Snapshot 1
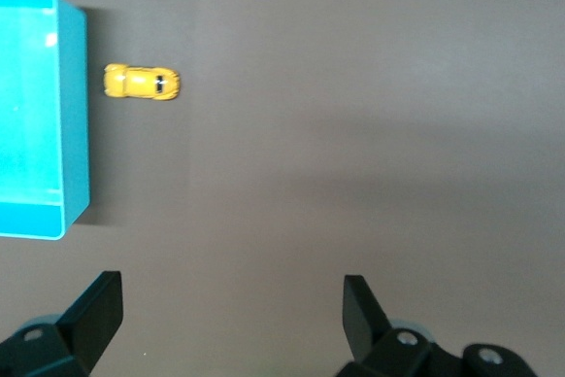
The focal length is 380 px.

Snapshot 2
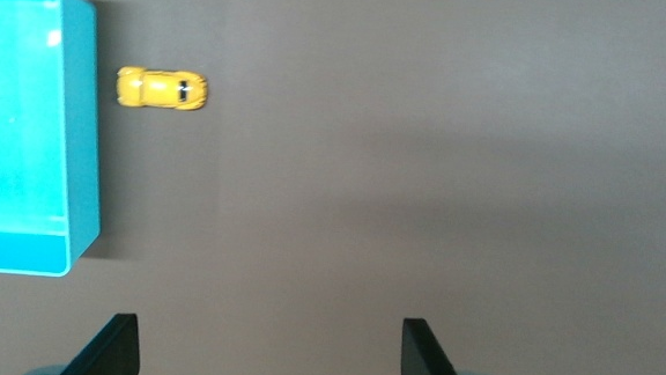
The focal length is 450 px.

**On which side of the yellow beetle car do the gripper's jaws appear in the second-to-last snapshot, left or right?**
Right

